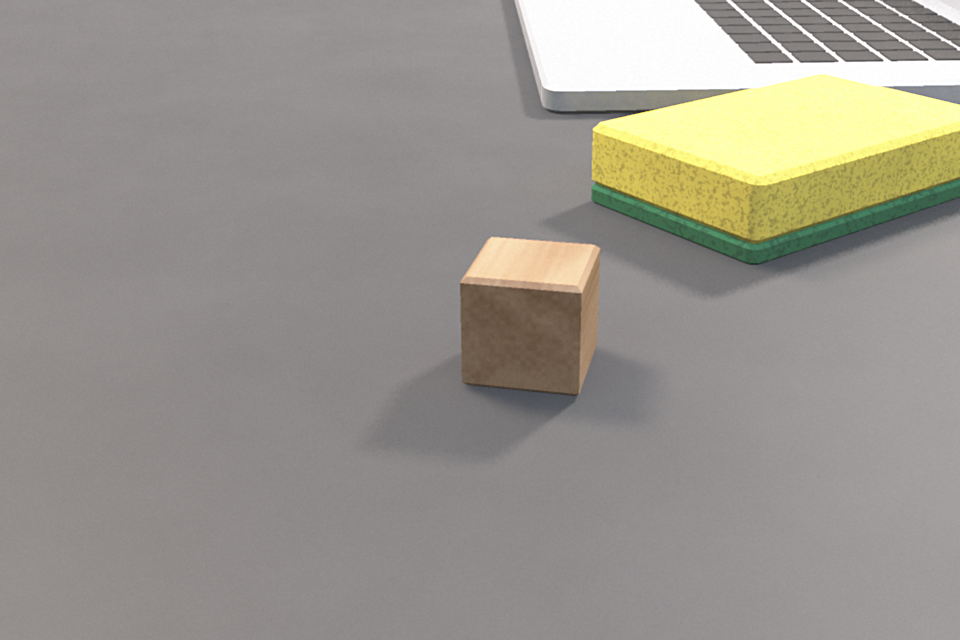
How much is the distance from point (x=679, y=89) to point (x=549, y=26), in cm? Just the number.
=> 12
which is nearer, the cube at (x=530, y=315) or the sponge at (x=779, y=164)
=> cube
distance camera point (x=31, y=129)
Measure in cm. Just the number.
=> 49
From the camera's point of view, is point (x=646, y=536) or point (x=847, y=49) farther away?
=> point (x=847, y=49)
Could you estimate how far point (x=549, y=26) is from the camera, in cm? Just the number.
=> 60
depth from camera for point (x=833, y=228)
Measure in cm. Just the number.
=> 37
